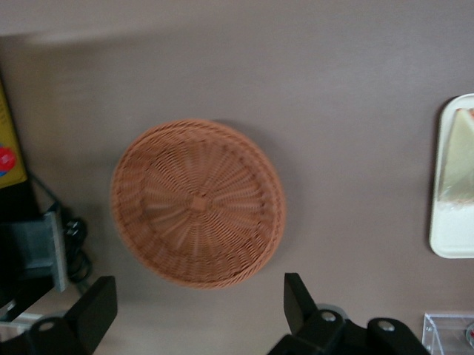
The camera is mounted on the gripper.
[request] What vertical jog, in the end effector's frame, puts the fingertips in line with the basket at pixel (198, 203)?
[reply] Down: 4.5 cm
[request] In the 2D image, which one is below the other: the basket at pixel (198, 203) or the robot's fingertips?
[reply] The robot's fingertips
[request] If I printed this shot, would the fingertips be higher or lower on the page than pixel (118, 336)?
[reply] Higher
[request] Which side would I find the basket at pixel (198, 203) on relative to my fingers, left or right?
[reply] Left
